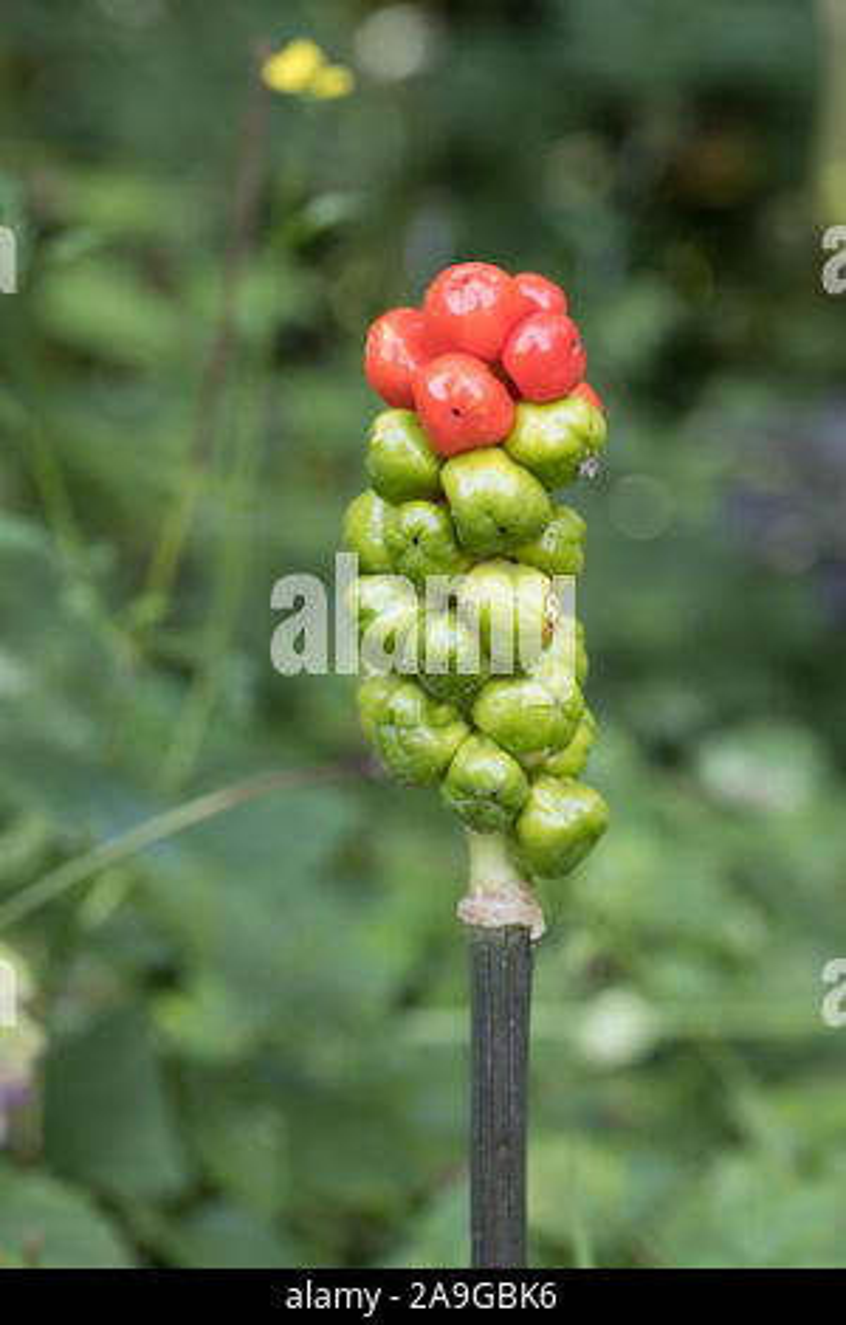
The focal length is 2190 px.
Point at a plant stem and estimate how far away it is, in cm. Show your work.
Location: (218, 353)
Opposite edges: (145, 646), (269, 49)
Span in the image = sqrt((269 - 145)^2 + (646 - 49)^2) = 610 px
True span: about 9.0 cm
Depth = focal length * true span / span in the image = 2190 * 9.0 / 610 = 32.3 cm
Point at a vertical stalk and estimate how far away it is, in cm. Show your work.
Location: (500, 1047)
Opposite edges: (500, 838), (500, 1267)
Span in the image = 1267 - 838 = 429 px
True span: about 4.1 cm
Depth = focal length * true span / span in the image = 2190 * 4.1 / 429 = 20.9 cm
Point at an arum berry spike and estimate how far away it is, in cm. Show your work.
Location: (480, 644)
Opposite edges: (472, 263), (506, 1261)
Span in the image = sqrt((506 - 472)^2 + (1261 - 263)^2) = 999 px
True span: about 9.4 cm
Depth = focal length * true span / span in the image = 2190 * 9.4 / 999 = 20.6 cm
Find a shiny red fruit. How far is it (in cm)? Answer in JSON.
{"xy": [461, 404], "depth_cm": 19.7}
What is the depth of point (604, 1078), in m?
0.380
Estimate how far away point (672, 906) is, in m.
0.384
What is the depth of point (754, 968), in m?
0.390
